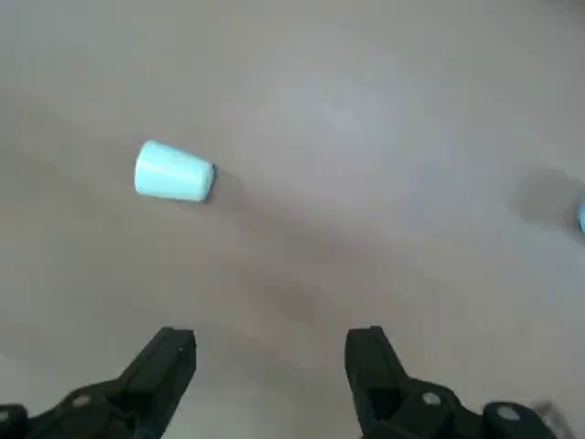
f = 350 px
Input: How far away does the spot at (324, 325) sit from the point where this was shot?
Output: about 20.9 inches
Input: the depth at the green cup at (174, 172)?
Output: about 17.9 inches
Input: Measure how far the spot at (262, 169) and the green cup at (174, 172) are from each other.
Output: about 4.7 inches
Input: Give me the range from the camera to the spot at (236, 309).
Output: about 21.1 inches
Input: Can you see whether the spot at (198, 369) or the spot at (478, 171) is farther from the camera?
Output: the spot at (198, 369)
